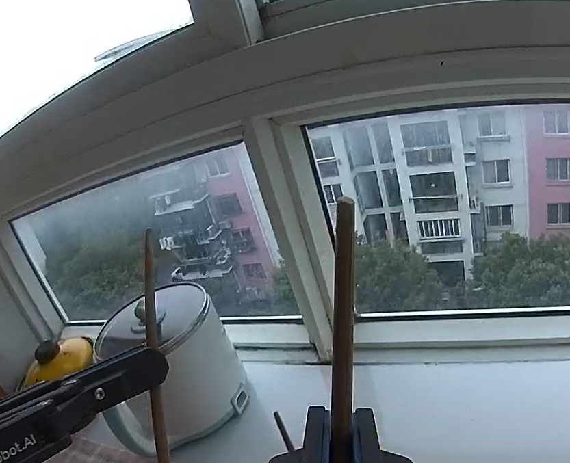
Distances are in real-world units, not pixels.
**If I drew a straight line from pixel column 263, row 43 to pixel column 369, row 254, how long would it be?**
29.9 centimetres

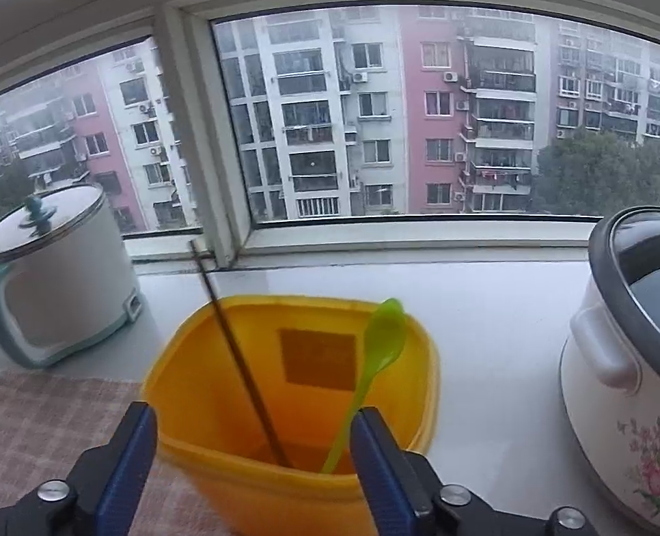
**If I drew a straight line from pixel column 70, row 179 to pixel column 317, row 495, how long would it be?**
59.7 centimetres

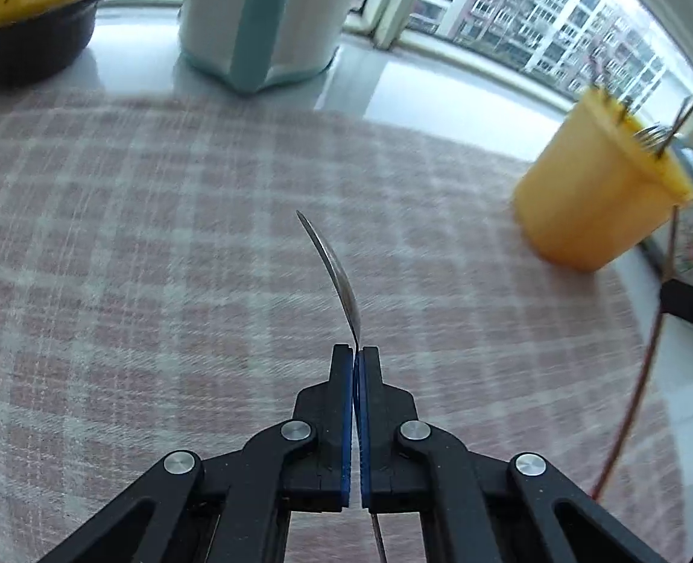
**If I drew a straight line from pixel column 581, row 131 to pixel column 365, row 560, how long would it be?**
32.9 centimetres

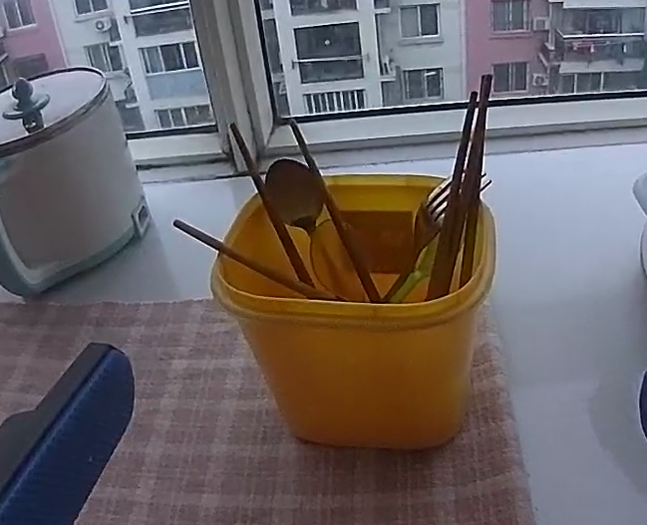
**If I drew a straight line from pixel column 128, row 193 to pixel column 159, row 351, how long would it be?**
17.8 centimetres

